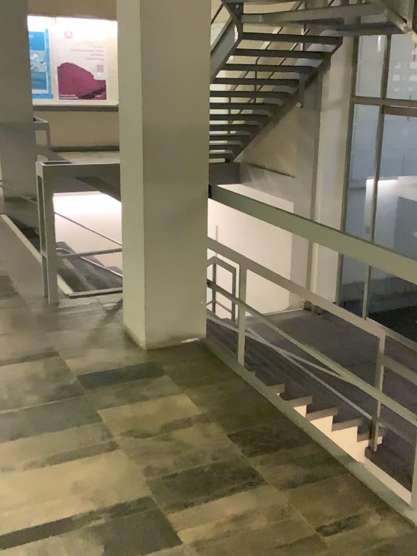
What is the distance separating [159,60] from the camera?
3452 mm

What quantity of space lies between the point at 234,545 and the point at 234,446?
63 cm

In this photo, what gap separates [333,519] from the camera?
2413 millimetres

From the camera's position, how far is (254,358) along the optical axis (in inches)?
139

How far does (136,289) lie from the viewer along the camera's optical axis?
3750 mm

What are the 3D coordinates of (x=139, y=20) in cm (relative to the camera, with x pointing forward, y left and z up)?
(336, 33, 124)

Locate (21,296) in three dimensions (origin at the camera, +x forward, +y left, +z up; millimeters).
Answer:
(4653, 1221, -118)

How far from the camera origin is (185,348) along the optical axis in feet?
12.8

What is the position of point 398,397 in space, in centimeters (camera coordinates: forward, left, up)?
(258, -71, -45)

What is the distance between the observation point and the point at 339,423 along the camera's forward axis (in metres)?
2.80

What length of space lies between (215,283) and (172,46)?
1266 mm

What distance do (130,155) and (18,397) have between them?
4.24ft

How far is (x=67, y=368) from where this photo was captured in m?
3.61

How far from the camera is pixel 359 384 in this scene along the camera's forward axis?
273 cm

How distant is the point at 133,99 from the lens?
11.4ft

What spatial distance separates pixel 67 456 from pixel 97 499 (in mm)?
322
